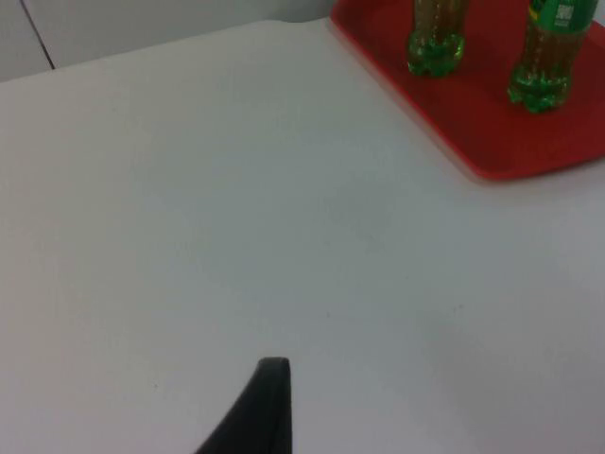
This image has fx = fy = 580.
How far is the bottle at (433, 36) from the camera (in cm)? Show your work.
Physical size: about 5.9 cm
Edges: (410, 34), (465, 39)
Size in pixels = sqrt((465 - 410)^2 + (39 - 34)^2) = 55 px
Depth = focal length * physical size / size in pixels = 580 * 5.9 / 55 = 62.2 cm
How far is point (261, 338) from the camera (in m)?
0.45
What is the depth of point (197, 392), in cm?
42.4
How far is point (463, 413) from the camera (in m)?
0.40
